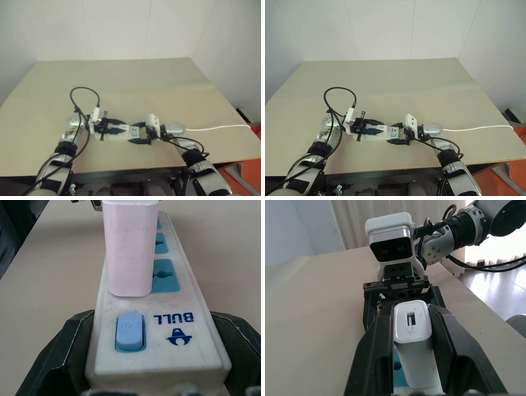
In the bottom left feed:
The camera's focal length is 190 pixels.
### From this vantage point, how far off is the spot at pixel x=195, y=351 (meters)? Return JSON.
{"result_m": 0.071}

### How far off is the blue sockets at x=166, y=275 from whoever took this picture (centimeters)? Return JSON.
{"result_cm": 10.7}

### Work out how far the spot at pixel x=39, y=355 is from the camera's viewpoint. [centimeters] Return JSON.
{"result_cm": 6.3}

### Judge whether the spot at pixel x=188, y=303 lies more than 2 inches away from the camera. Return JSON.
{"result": true}

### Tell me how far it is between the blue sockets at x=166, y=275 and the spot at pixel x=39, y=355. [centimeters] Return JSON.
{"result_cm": 7.5}

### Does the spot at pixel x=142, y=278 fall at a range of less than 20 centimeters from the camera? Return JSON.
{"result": true}

